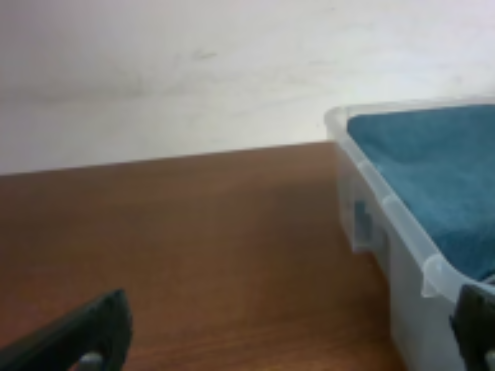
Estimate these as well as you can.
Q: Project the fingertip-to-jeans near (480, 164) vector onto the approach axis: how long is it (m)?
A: 0.192 m
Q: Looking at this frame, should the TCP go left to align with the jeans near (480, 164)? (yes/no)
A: no
